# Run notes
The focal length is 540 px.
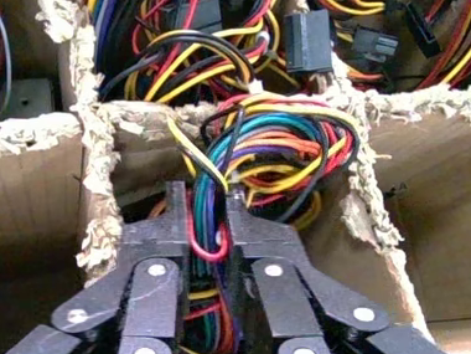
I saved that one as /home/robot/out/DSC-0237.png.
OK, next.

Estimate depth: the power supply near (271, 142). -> 6.6 inches
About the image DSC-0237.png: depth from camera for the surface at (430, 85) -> 8.9 inches
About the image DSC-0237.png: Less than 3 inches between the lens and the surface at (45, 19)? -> no
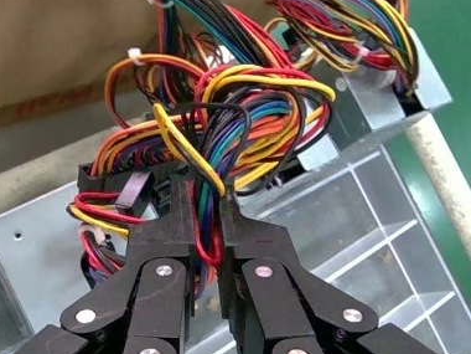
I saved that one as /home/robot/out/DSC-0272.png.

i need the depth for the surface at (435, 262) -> 21.2 inches
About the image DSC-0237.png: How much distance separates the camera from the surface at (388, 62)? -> 9.8 inches
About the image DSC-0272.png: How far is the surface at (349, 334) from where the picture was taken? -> 3.9 inches
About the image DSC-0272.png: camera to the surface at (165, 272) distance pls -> 4.4 inches
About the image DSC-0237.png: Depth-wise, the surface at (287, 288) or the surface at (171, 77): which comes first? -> the surface at (287, 288)
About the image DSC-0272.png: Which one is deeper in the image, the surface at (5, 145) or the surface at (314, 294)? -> the surface at (5, 145)
